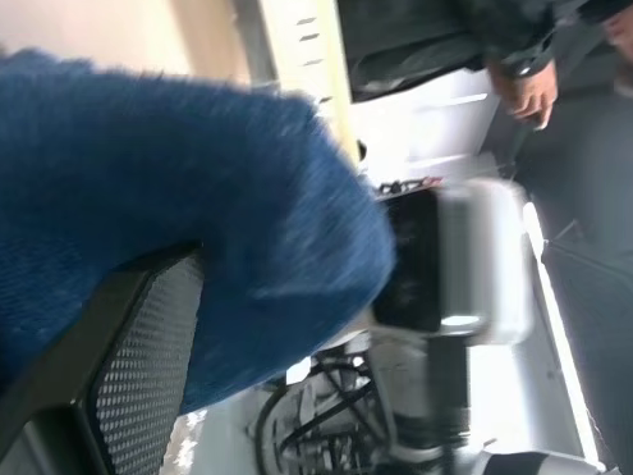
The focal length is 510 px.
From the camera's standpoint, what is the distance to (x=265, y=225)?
93 mm

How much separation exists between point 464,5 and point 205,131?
36.50 inches

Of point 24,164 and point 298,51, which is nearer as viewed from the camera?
point 24,164

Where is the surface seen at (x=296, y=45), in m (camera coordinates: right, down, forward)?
(-0.014, -0.132, 0.339)

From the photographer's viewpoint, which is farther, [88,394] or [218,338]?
[218,338]

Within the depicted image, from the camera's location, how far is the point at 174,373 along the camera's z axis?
8.3cm

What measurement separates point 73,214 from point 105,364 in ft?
0.123

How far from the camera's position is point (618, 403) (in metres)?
0.075

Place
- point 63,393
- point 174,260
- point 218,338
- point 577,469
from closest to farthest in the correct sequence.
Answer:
1. point 63,393
2. point 174,260
3. point 218,338
4. point 577,469

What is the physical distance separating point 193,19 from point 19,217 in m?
0.275

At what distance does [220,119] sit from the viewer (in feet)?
0.276

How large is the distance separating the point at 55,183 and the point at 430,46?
92.9 centimetres

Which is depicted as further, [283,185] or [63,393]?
[283,185]

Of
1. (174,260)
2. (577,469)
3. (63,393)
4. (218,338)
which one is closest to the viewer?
(63,393)

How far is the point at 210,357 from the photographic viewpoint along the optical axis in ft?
0.368

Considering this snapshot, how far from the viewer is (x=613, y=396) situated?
0.250 ft

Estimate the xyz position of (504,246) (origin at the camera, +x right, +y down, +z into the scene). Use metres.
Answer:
(0.050, 0.002, 0.133)

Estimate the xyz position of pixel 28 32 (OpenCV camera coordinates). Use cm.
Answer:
(-7.7, -5.5, 13.2)

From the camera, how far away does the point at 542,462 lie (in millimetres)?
307

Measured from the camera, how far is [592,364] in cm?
8.2

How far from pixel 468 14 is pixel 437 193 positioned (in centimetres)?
87.1

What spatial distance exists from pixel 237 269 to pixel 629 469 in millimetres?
73

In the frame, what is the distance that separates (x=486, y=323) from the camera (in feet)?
0.431
